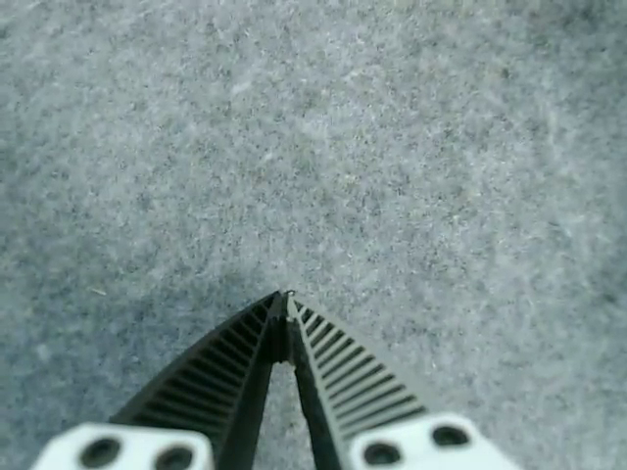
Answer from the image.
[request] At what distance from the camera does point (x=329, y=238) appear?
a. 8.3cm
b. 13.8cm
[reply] b
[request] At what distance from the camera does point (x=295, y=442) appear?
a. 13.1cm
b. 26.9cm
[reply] a
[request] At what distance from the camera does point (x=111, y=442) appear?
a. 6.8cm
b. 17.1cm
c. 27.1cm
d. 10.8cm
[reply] a
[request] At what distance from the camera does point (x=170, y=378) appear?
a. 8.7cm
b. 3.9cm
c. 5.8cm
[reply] a
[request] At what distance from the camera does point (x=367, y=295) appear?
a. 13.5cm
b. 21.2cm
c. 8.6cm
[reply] a
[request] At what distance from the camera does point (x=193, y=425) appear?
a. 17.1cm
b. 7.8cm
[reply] b
